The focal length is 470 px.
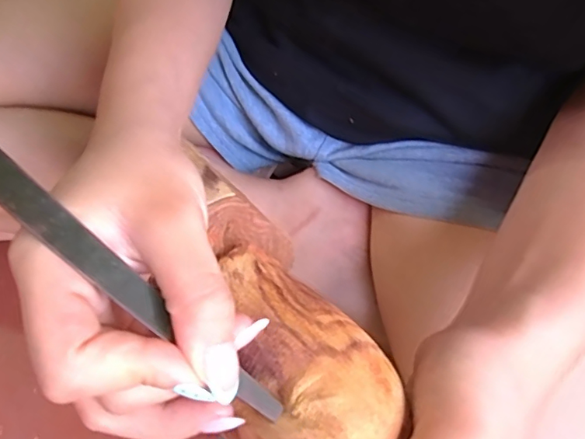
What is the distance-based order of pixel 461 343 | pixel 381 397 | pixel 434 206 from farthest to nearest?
pixel 434 206 → pixel 461 343 → pixel 381 397

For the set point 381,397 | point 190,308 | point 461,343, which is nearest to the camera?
point 190,308

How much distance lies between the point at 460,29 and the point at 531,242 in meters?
0.12

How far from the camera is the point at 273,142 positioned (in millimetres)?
381

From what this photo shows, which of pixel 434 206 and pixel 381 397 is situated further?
pixel 434 206

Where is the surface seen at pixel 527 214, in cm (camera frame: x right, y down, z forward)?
(11.5, -0.4, 26.5)

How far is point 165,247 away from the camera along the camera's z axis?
0.15 meters

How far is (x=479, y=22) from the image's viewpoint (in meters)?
0.25

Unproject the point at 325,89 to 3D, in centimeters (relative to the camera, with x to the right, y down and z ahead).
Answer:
(2.1, -9.3, 33.9)

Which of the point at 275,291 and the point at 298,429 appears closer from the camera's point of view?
the point at 298,429

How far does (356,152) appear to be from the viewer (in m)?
0.36

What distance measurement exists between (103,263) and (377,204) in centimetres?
23.1

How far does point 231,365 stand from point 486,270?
0.494 feet

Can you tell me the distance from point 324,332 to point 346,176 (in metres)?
0.20

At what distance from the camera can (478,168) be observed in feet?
1.11

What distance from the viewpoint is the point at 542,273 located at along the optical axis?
0.739ft

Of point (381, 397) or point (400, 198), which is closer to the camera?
point (381, 397)

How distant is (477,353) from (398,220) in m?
0.16

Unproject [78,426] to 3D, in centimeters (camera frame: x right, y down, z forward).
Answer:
(-16.1, 15.3, 34.7)

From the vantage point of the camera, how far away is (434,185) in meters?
0.34

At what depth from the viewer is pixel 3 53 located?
296 millimetres

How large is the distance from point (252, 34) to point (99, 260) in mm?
242

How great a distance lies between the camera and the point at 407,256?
32.1cm
